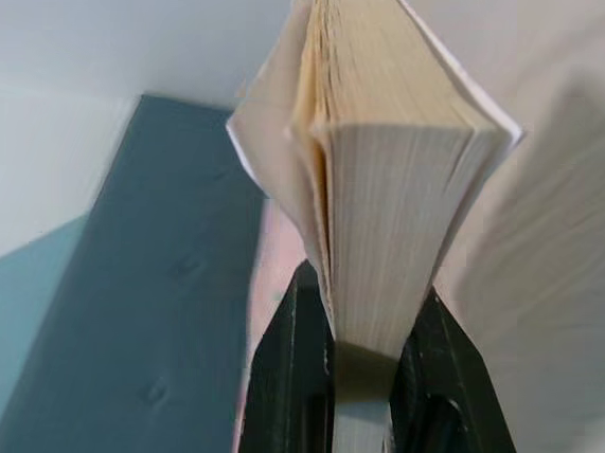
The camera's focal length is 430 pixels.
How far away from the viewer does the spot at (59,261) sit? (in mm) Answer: 860 mm
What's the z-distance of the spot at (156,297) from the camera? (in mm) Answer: 806 mm
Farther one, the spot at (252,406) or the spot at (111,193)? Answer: The spot at (111,193)
